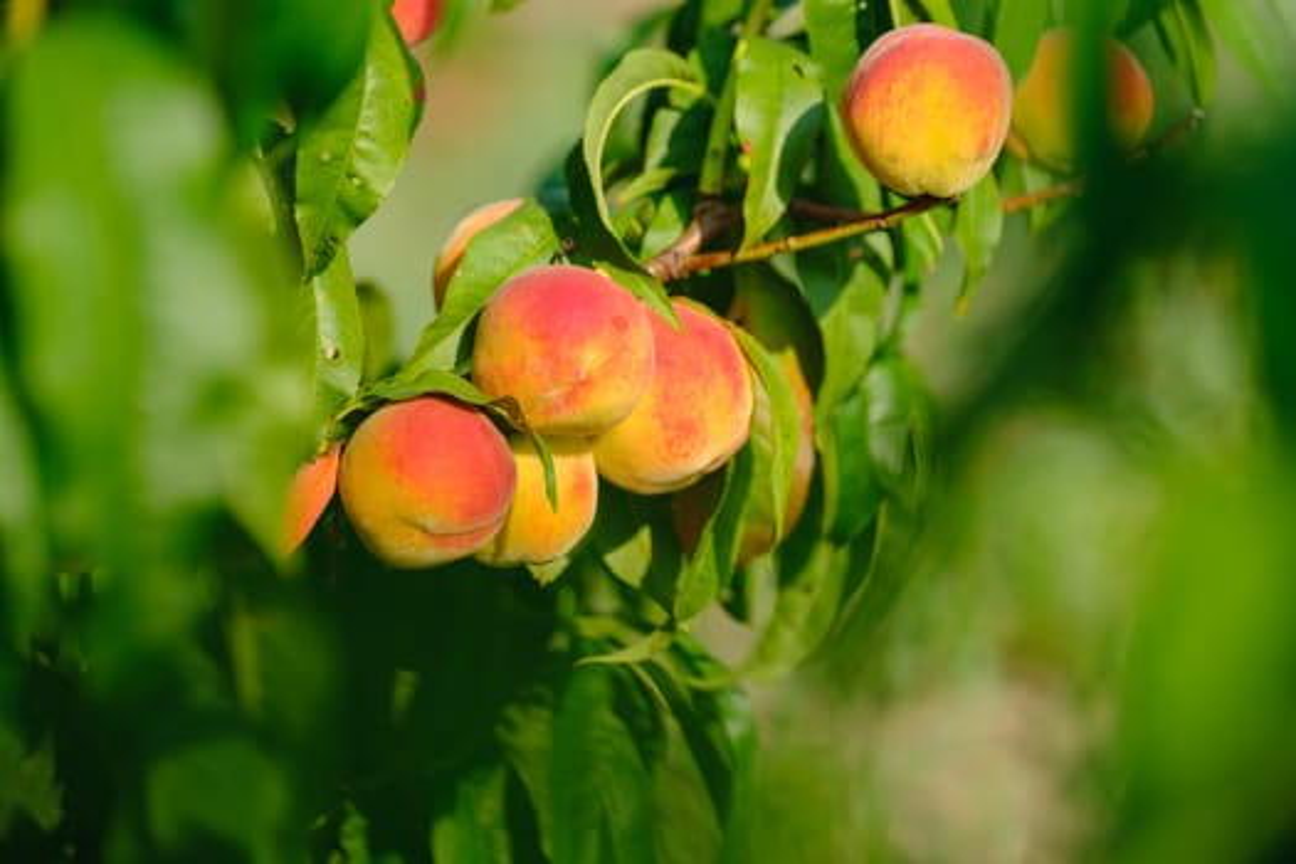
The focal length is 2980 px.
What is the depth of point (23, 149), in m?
0.69
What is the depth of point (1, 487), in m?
0.71
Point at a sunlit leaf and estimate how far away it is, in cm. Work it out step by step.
Pixel: (615, 102)
Opposite edges: (596, 206), (660, 50)
Size in the image = sqrt((660 - 596)^2 + (206 - 50)^2) = 169 px
True size: about 6.4 cm
Depth = focal length * true size / size in the image = 2980 * 6.4 / 169 = 112.9 cm
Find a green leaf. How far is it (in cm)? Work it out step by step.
Pixel: (771, 435)
Opposite edges: (756, 339), (776, 536)
Size in the image = sqrt((776 - 756)^2 + (536 - 339)^2) = 198 px
True size: about 7.4 cm
Depth = focal length * true size / size in the image = 2980 * 7.4 / 198 = 111.4 cm
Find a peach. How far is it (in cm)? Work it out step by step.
Pixel: (682, 408)
Opposite edges: (640, 492), (724, 322)
Size in the image = sqrt((724 - 640)^2 + (492 - 322)^2) = 190 px
True size: about 6.9 cm
Depth = focal length * true size / size in the image = 2980 * 6.9 / 190 = 108.2 cm
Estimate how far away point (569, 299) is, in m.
1.04
